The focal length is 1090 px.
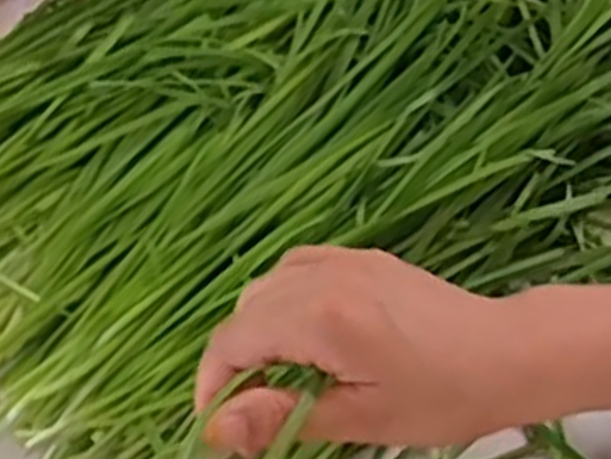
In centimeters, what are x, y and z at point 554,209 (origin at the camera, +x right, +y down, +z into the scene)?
(11.3, -0.9, 48.6)

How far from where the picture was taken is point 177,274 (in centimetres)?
48.9

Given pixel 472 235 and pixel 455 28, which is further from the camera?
pixel 455 28

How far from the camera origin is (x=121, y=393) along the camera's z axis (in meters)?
0.46

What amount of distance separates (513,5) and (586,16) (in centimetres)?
4.1

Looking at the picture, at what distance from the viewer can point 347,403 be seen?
366 millimetres

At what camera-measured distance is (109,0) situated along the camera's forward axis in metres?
0.63

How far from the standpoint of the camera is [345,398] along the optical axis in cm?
36.6

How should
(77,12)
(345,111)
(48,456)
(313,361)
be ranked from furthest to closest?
(77,12)
(345,111)
(48,456)
(313,361)

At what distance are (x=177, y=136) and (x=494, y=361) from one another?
23.8 cm

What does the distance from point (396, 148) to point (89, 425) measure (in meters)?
0.19

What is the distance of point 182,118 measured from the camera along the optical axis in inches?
21.89

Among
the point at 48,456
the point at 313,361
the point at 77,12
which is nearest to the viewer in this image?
the point at 313,361

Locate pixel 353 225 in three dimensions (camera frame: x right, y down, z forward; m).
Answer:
(0.022, -0.002, 0.485)

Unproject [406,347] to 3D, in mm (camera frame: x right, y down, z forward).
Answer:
(34, 40, 363)

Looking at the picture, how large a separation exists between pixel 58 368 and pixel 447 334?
181 millimetres

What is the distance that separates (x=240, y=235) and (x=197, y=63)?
0.381ft

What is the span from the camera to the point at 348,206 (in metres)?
0.50

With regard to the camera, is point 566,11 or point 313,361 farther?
point 566,11

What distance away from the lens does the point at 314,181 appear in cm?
50.7

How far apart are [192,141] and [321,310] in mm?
199

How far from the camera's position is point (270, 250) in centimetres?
49.2
